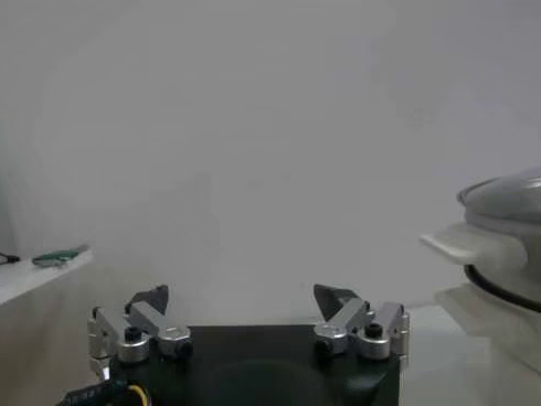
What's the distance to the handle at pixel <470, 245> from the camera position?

Around 27.9 cm.

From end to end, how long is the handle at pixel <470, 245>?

Around 7.5 cm.

